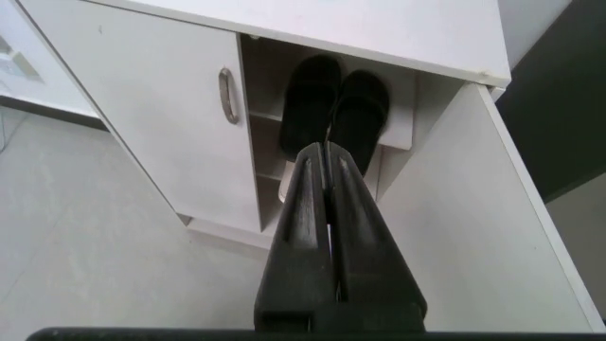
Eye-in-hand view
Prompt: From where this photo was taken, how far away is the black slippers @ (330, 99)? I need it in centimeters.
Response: 53.9

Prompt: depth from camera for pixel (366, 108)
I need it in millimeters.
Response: 530

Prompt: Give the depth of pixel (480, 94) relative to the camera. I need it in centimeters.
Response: 32.9

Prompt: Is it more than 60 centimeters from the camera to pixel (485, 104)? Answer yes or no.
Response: no

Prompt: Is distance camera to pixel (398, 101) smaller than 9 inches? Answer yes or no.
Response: no

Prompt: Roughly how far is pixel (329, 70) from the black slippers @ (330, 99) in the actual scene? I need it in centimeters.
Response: 5.5

